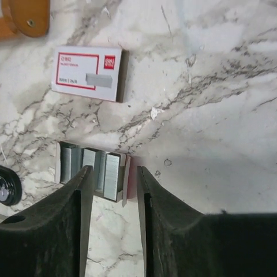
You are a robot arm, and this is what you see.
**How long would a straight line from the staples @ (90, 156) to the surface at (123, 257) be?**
0.091 meters

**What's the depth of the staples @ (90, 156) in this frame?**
0.203 meters

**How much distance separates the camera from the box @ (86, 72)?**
0.197 meters

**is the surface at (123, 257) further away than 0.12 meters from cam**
yes

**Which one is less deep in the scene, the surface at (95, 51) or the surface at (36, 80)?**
the surface at (95, 51)

